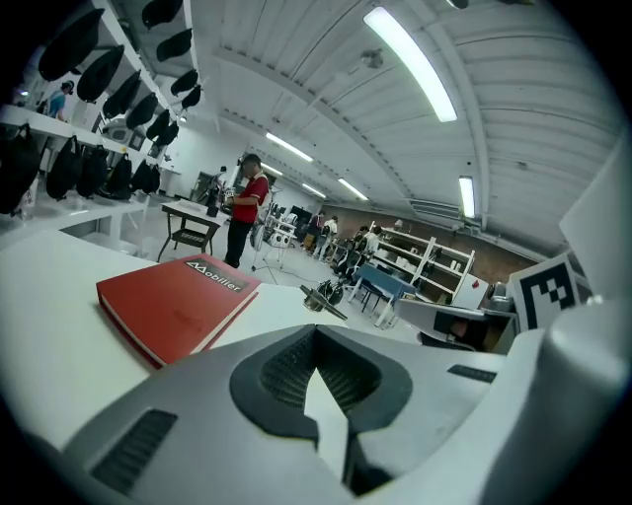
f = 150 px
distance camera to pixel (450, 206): 2653 millimeters.
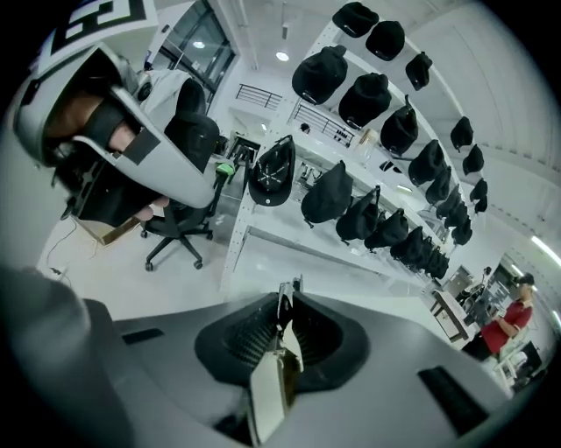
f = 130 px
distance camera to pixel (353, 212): 497 millimeters.
